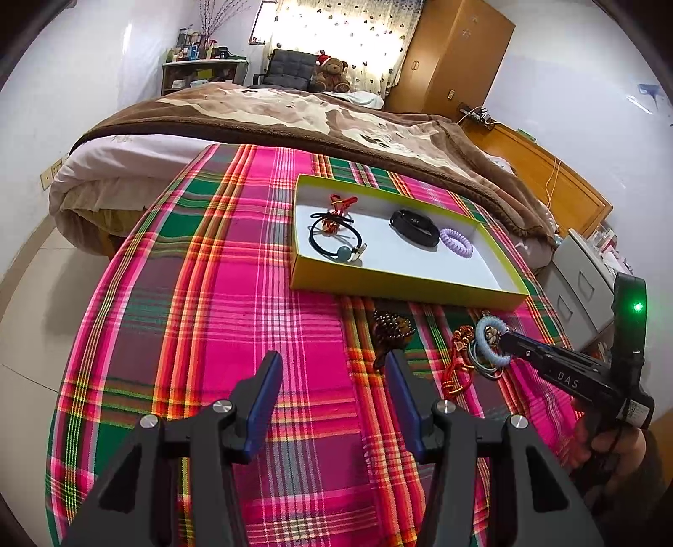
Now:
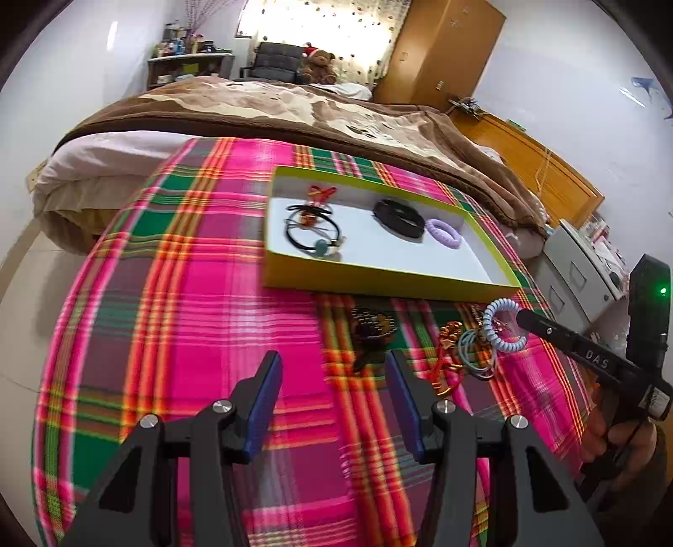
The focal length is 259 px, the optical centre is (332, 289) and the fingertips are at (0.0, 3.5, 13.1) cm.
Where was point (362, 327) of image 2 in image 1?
[383, 328]
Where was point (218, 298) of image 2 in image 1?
[247, 298]
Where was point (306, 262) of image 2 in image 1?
[330, 267]
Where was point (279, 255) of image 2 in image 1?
[306, 259]
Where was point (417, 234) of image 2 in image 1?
[432, 243]
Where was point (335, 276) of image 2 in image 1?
[357, 281]
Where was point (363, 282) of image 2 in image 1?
[383, 287]
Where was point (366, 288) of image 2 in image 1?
[386, 293]
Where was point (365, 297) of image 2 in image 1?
[385, 300]
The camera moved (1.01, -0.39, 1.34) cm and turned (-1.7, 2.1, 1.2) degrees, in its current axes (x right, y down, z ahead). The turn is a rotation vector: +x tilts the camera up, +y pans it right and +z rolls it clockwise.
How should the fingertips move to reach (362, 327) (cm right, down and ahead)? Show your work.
In image 1: (383, 328)
Lens distortion: small
With the camera's turn undone = (383, 328) rotated by (1.7, -2.1, -1.2) degrees = (374, 319)
Parallax in x = 374 - 362 = 12 px
Pixels from centre = 374 - 332 = 42 px
Depth = (focal length · move right - pixels from centre · move ahead) / parallax = (259 · 1.01 - 42 · 1.34) / 12 = (261.59 - 56.28) / 12 = 205.31 / 12 = 17.1 cm
Right of the camera = (x - centre x) · depth / focal length = (362 - 332) · 17.1 / 259 = 2.0 cm
Down from the camera = (y - centre y) · depth / focal length = (327 - 289) · 17.1 / 259 = 2.5 cm
From the fingertips = (right, down, depth) - fingertips = (2.0, 2.5, 17.1) - (0.0, 3.5, 13.1) = (2.0, -1.0, 4.0) cm
Is that point where the fingertips would close? no
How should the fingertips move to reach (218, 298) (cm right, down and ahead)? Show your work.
In image 1: (247, 298)
Lens distortion: too large to triangulate
Depth ≈ 16.6 cm
Right of the camera ≈ -7.9 cm
Down from the camera ≈ 0.6 cm
From the fingertips = (right, down, depth) - fingertips = (-7.9, 0.6, 16.6) - (0.0, 3.5, 13.1) = (-7.9, -2.9, 3.5) cm
Is that point where the fingertips would close? no
